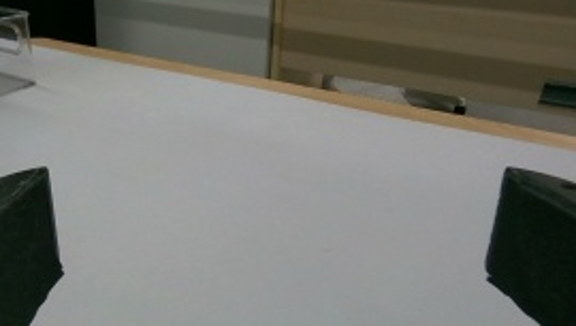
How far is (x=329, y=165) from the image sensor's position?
0.351 metres

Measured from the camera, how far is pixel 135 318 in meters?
0.203

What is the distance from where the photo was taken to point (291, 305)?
0.221 m

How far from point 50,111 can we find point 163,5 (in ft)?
4.524

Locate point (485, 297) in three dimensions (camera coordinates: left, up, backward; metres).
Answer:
(-0.095, -0.065, -0.240)

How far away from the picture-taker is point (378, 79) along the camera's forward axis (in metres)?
1.540

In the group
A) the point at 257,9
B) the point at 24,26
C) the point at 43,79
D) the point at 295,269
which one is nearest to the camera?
the point at 295,269

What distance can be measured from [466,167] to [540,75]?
117.1cm

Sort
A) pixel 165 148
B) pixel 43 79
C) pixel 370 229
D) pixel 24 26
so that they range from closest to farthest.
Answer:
pixel 370 229 → pixel 165 148 → pixel 24 26 → pixel 43 79

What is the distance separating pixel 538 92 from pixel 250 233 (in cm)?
135.4

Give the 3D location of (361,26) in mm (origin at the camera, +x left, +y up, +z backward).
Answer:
(-225, 427, -1480)

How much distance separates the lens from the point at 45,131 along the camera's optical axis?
363 mm

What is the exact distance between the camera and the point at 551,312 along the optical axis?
0.296 ft

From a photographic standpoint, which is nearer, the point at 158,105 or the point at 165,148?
the point at 165,148

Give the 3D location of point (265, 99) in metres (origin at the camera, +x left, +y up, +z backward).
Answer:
(0.024, 0.064, -0.466)

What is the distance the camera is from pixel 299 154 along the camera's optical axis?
1.192 feet

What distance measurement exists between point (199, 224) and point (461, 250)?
0.148 metres

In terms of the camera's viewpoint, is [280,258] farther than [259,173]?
No

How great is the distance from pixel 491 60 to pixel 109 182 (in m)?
1.329

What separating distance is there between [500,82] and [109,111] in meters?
1.279

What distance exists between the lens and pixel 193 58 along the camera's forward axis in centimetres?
169.2

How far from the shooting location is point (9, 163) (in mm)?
313
